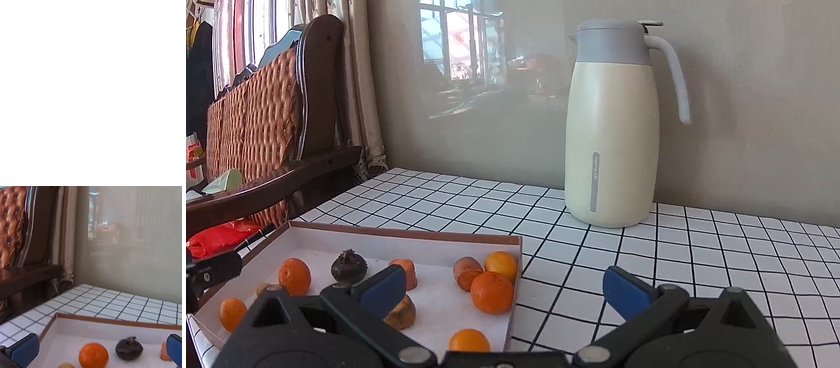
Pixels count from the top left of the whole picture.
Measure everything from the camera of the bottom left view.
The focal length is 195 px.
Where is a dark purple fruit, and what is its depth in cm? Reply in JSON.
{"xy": [129, 348], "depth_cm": 29.5}
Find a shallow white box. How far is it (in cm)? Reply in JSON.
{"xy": [62, 326], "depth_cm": 34.5}
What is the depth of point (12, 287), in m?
0.449
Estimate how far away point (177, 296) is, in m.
0.615
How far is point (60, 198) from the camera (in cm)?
62.7
